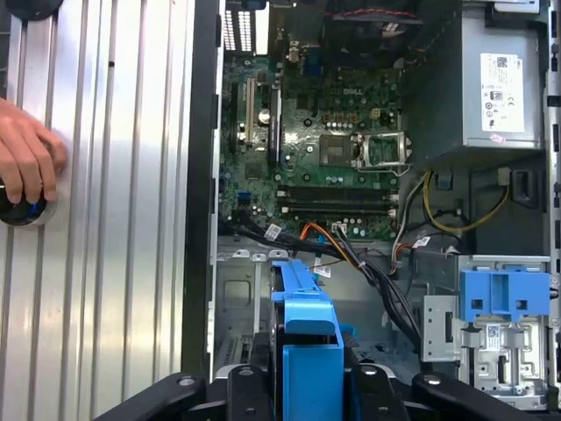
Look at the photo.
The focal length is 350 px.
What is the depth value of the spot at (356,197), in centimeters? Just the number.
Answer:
46.1
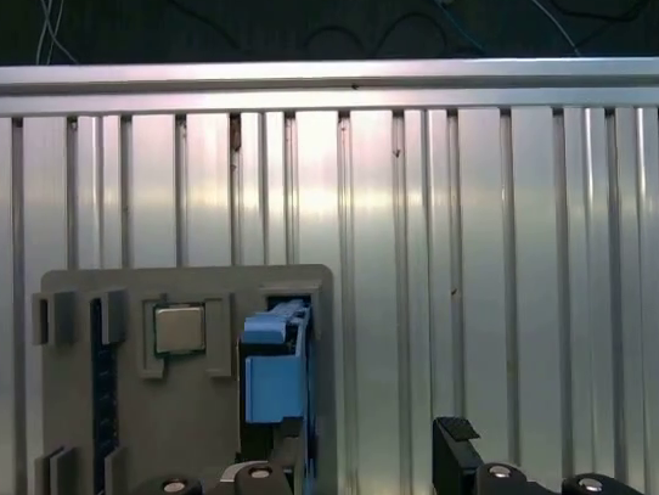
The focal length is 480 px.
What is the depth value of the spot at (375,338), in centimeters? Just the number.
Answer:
35.0
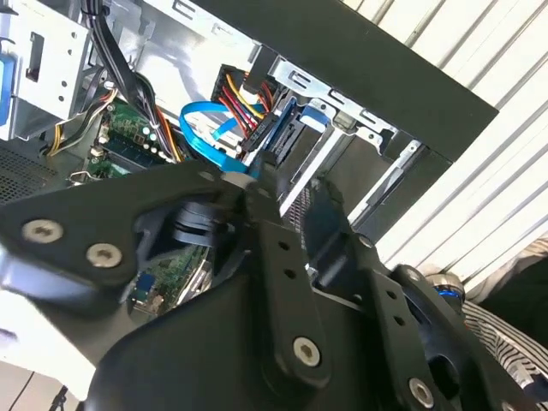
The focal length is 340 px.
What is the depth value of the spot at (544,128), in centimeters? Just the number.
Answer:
35.6
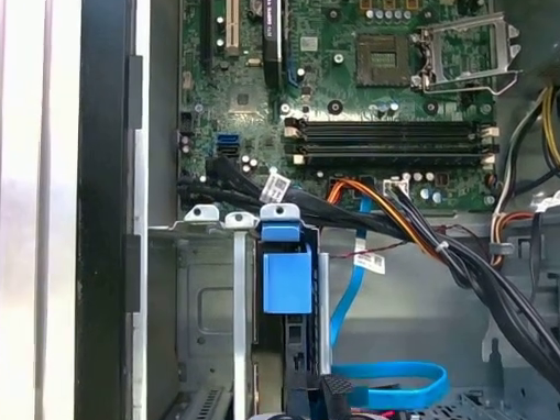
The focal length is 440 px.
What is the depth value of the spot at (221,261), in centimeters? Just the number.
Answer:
34.4
